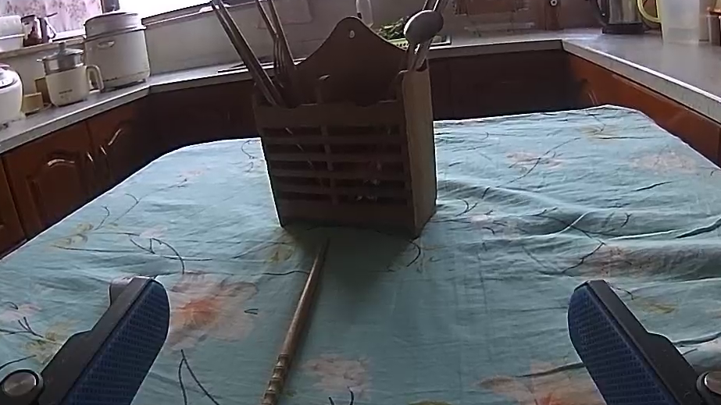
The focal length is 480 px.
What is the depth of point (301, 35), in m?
1.951
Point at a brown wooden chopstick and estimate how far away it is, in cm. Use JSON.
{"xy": [301, 315], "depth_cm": 28.7}
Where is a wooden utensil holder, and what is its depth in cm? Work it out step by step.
Position in the image: (344, 164)
Opposite edges: (270, 181), (433, 148)
Span in the image = sqrt((433 - 270)^2 + (181 - 148)^2) = 166 px
True span: about 14.8 cm
Depth = focal length * true span / span in the image = 480 * 14.8 / 166 = 42.8 cm
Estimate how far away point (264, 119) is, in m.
0.412
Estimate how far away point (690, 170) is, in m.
0.403
